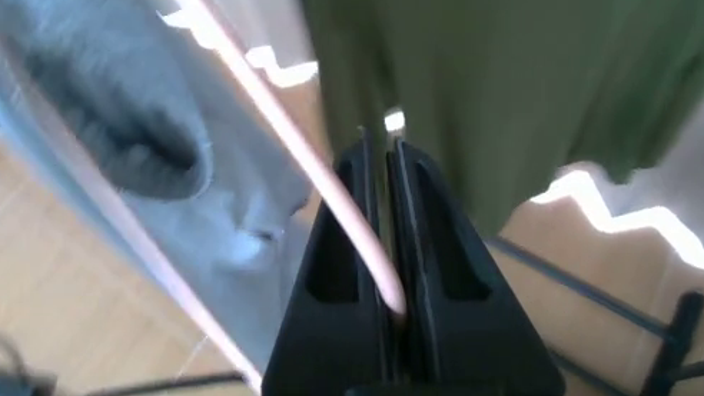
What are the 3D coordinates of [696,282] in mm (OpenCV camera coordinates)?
(708, 173, 965)

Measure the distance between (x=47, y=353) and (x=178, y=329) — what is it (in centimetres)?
35.1

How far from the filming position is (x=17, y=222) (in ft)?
4.40

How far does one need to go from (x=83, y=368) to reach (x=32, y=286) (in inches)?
11.61

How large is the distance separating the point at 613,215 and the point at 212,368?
971 millimetres

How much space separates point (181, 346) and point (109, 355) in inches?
7.45

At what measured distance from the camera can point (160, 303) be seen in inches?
46.41

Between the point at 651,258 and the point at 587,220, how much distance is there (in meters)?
0.14

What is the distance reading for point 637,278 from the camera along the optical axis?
0.99 m

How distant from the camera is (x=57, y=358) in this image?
1.17m

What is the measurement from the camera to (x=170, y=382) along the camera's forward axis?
110.0 centimetres

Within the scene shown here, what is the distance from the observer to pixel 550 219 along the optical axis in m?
1.05

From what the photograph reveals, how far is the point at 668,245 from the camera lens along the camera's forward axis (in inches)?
39.24

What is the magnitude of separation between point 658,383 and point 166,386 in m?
1.04

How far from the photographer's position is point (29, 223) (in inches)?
52.42

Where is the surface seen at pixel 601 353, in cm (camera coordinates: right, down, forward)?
(50.2, 31.3, 95.1)

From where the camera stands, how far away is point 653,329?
949 mm

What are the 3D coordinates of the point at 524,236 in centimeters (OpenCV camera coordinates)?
(38.5, 8.5, 104.8)
